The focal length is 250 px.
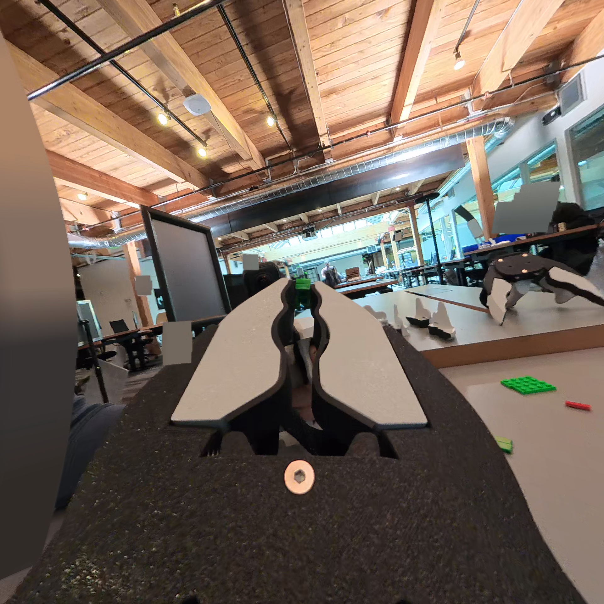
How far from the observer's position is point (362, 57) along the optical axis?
309.7cm

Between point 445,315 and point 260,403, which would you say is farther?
point 445,315

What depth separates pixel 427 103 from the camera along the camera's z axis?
4221mm

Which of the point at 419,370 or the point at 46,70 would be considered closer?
the point at 419,370

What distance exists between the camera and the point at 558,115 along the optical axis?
4.047 meters

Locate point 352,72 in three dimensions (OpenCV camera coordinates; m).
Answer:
(0.647, -2.962, 3.266)

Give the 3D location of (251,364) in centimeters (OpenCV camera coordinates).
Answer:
(-1.6, 1.9, 7.9)

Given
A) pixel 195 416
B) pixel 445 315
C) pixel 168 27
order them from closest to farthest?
1. pixel 195 416
2. pixel 445 315
3. pixel 168 27

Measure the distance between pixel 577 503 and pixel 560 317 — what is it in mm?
354

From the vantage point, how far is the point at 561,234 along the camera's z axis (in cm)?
222.5

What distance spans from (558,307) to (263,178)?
17.100 ft

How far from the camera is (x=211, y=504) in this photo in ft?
0.150

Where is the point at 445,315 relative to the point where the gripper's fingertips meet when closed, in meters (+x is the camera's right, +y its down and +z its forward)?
(0.239, 0.032, 0.278)

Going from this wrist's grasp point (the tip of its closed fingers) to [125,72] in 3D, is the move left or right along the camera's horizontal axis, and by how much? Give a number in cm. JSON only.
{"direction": "left", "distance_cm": 179.3}

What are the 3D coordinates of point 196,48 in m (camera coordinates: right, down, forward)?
(-1.080, -2.589, 2.592)

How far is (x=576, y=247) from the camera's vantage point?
7.810ft

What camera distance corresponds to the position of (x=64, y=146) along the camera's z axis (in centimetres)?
343.5

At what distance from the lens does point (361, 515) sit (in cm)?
4.4

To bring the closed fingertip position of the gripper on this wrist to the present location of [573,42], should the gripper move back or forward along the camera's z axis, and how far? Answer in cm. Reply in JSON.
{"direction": "forward", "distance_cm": 342.1}

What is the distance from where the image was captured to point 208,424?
6.3 centimetres

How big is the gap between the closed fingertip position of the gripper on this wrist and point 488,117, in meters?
5.605

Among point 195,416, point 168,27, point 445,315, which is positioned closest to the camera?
point 195,416

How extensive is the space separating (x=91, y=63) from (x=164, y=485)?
312.8 cm

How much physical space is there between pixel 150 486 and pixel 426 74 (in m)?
5.141

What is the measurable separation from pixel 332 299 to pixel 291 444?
21.0 centimetres

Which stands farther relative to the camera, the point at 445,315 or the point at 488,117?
the point at 488,117

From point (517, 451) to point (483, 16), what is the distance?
474.2 cm
